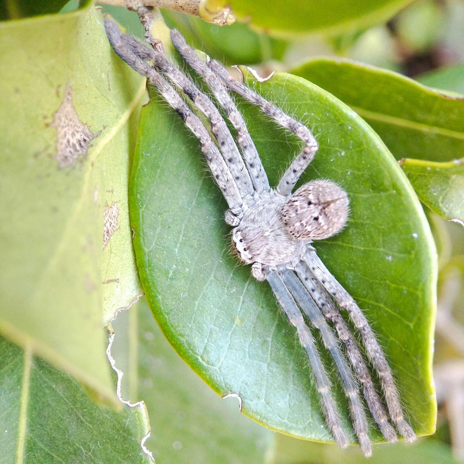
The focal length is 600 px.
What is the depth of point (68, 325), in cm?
6.7
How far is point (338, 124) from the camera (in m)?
0.090
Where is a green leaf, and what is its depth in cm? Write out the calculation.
Position in the image: (249, 307)
Edges: (143, 109), (433, 429)
Size in pixels = √((433 − 143)² + (429 − 109)²) = 432 px
Actual size ≈ 6.8 cm
Distance from the camera = focal length × actual size ÷ size in pixels = 600 × 6.8 ÷ 432 = 9.4 cm
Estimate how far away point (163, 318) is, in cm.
9.4
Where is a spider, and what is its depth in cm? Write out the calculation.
Position in the image: (279, 228)
Edges: (172, 30), (397, 436)
Size in pixels = √((397 − 172)² + (436 − 30)²) = 464 px
Actual size ≈ 7.9 cm
Distance from the camera = focal length × actual size ÷ size in pixels = 600 × 7.9 ÷ 464 = 10.2 cm
